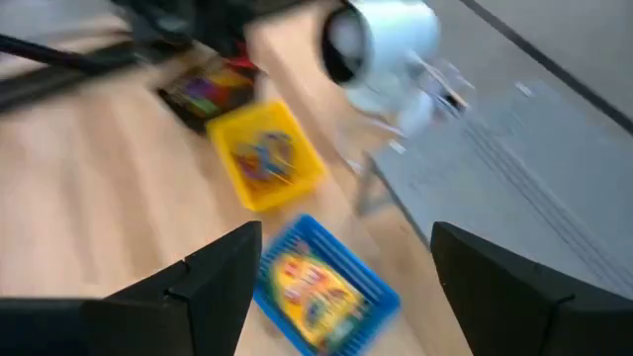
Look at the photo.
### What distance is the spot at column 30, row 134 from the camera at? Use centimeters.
Its depth is about 54.3 cm.

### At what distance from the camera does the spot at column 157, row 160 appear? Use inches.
Its depth is about 20.2 in.

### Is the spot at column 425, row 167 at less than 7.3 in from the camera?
no

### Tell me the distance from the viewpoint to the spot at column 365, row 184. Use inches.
Close to 14.7 in.

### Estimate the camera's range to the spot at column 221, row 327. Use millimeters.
Its depth is about 74 mm.

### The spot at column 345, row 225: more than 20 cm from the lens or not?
yes

